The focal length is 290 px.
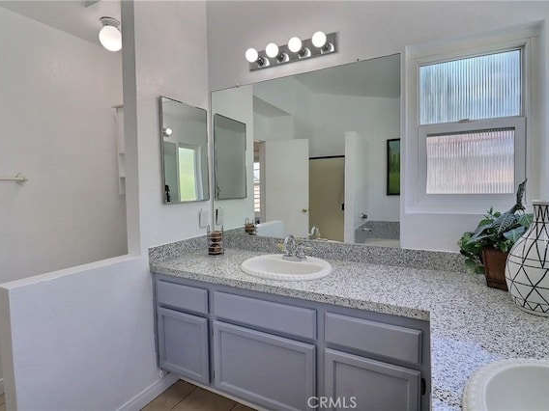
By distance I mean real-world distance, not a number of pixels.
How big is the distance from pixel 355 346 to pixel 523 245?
0.72m

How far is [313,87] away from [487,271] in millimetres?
1359

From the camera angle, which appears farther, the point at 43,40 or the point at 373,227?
the point at 43,40

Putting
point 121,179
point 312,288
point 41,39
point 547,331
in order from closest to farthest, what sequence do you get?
point 547,331 < point 312,288 < point 41,39 < point 121,179

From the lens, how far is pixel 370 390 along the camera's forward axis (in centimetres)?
120

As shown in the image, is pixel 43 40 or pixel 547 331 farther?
pixel 43 40

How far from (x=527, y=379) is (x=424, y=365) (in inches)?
18.6

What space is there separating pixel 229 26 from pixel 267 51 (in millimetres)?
445

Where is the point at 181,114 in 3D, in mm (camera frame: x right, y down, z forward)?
(-608, -595, 1891)

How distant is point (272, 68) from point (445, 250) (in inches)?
59.4

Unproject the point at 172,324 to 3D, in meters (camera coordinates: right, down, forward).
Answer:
(-0.61, 0.71, 1.72)

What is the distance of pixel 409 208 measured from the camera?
1594 mm

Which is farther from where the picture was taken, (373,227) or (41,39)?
(41,39)

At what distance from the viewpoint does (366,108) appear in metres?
1.70

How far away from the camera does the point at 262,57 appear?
1.91 metres

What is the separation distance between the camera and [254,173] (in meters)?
2.13

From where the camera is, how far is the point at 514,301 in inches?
41.6

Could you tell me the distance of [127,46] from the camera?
1.64 metres

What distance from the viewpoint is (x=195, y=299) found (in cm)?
160

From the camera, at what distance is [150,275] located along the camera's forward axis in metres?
1.76

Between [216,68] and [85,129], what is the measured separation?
1180 mm

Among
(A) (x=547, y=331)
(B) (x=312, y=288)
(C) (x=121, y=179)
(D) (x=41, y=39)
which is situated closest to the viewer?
(A) (x=547, y=331)

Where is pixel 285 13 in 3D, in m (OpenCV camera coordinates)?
(0.07, -1.21, 1.83)
